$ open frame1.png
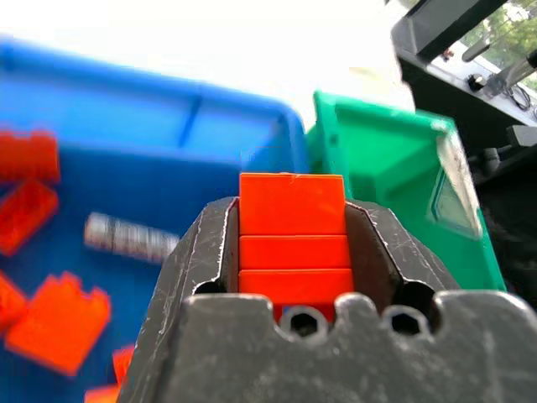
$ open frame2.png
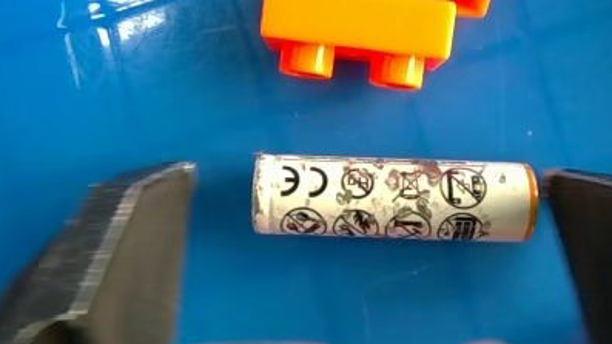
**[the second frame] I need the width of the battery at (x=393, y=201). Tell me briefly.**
The real-world width of the battery at (x=393, y=201) is close to 1.3cm.

